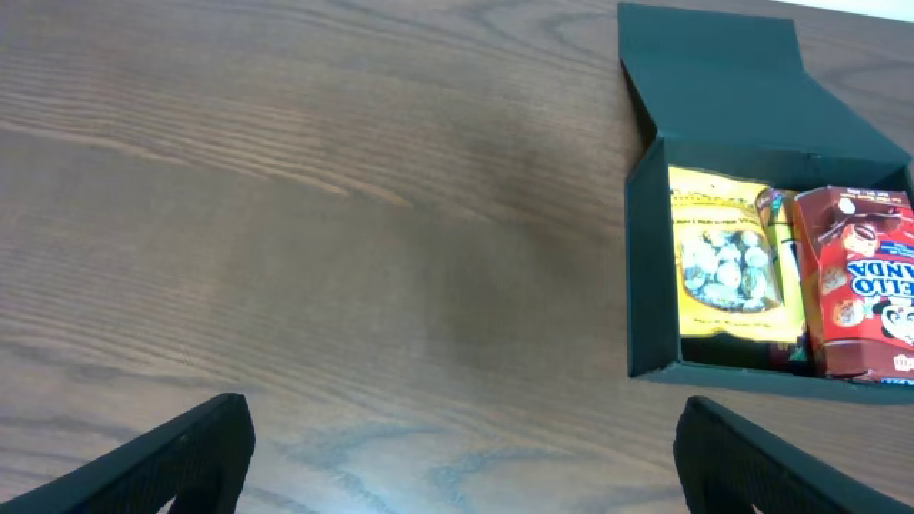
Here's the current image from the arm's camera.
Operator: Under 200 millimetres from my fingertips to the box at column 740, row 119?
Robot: No
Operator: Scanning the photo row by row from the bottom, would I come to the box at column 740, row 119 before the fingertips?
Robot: No
